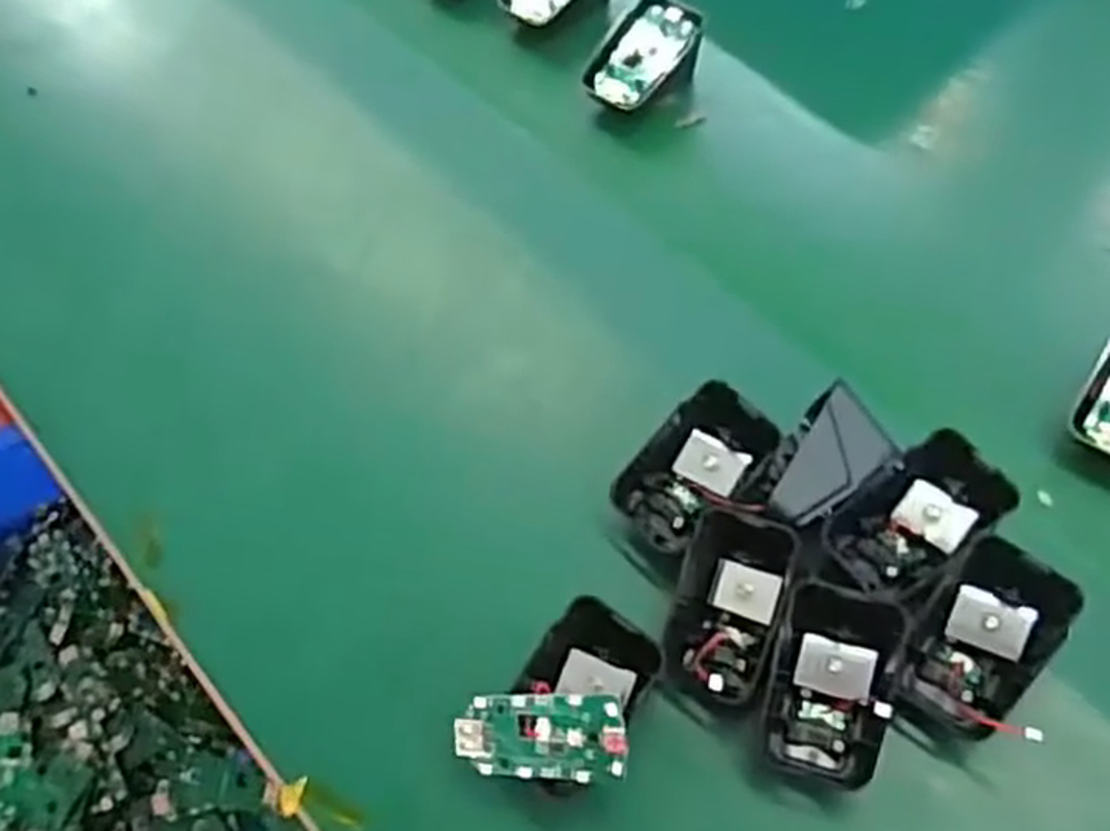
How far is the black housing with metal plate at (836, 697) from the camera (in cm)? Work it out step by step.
Opposite edges: (855, 590), (811, 777)
True size ~ 7.1 cm
Size in pixels = sqrt((855 - 811)**2 + (777 - 590)**2) = 192 px
Focal length ~ 1090 px
Distance from the camera = focal length * true size / size in pixels = 1090 * 7.1 / 192 = 40.3 cm
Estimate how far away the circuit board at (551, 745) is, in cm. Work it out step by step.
Opposite edges: (453, 734), (628, 741)
True size ~ 6.4 cm
Size in pixels = sqrt((628 - 453)**2 + (741 - 734)**2) = 175 px
Distance from the camera = focal length * true size / size in pixels = 1090 * 6.4 / 175 = 39.9 cm
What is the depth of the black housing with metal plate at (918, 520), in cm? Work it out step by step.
Opposite edges: (821, 577), (976, 449)
True size ~ 8.0 cm
Size in pixels = sqrt((976 - 821)**2 + (577 - 449)**2) = 201 px
Distance from the camera = focal length * true size / size in pixels = 1090 * 8.0 / 201 = 43.4 cm
